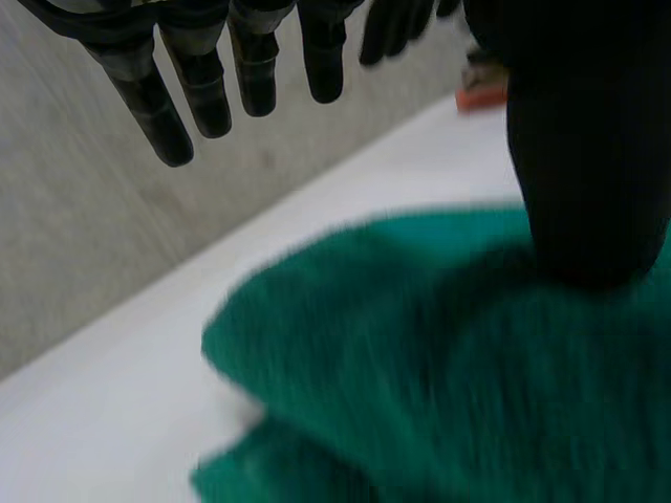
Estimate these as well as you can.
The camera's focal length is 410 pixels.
The camera is separated from the grey wall at pixel 85,230 by 56.4 centimetres.
In the depth comparison of pixel 130,478 and pixel 233,265, the closer one is pixel 130,478.
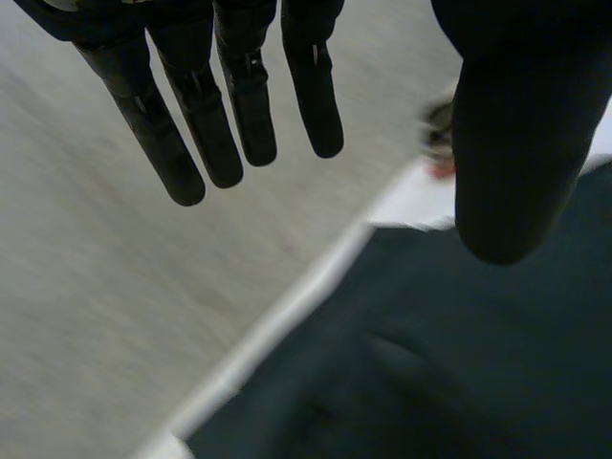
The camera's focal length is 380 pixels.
The camera is separated from pixel 392,163 by 92.8 centimetres.
In the depth comparison of pixel 342,109 and pixel 76,67, the closer one is pixel 76,67.
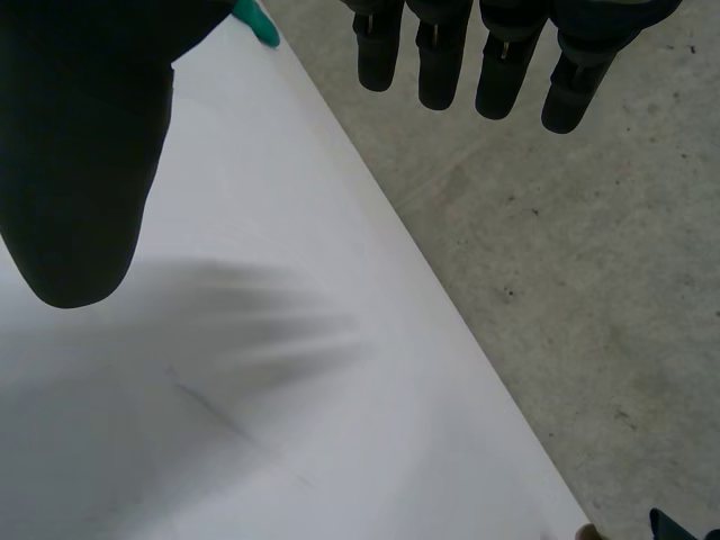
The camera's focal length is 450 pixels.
The camera is separated from the concrete floor at pixel 564,282 by 59.3 centimetres.
In the depth comparison of the green cloth at pixel 259,24 and pixel 385,309, the closer one is pixel 385,309.
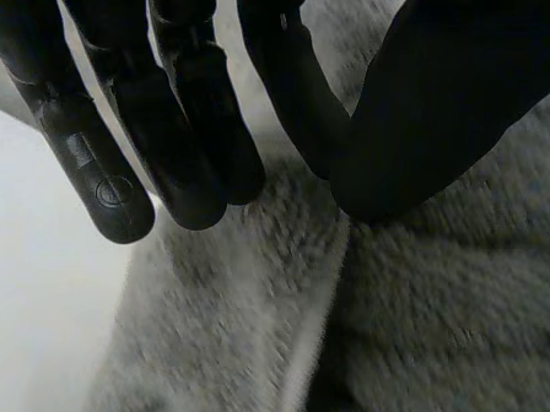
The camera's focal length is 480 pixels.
The camera is separated from pixel 31,160 by 45.0 centimetres.
